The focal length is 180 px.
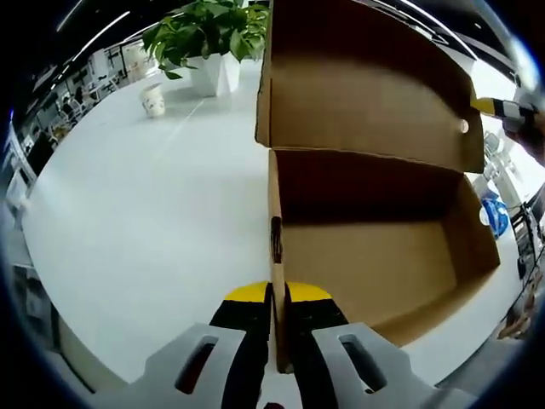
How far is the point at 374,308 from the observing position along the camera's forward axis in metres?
0.142

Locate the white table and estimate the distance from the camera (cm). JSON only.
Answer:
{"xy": [128, 213], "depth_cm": 19.7}

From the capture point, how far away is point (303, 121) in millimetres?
131

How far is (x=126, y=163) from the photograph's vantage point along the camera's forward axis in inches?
10.10

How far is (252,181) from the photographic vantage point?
0.782 feet

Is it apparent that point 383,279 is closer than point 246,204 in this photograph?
Yes

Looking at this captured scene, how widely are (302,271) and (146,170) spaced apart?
29.1 centimetres

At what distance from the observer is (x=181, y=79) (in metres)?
0.551

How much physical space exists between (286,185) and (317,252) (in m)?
0.076

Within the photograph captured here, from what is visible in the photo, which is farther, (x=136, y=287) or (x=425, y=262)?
(x=425, y=262)

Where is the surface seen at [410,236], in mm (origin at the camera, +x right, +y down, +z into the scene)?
(171, 43, 187)

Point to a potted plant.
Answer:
(213,43)

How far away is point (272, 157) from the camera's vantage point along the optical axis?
0.443 ft

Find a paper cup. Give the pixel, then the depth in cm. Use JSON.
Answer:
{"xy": [153, 100], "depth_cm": 31.3}

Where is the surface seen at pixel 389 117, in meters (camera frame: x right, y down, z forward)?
(0.102, -0.079, 0.130)

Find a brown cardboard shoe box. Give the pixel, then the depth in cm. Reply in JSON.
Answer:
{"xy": [383, 256], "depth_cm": 17.4}

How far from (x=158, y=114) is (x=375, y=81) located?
47.9 centimetres

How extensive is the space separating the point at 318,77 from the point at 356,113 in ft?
0.143

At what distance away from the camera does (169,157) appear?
0.263 meters

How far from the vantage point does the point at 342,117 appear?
0.130 metres

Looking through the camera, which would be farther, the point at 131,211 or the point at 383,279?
the point at 131,211
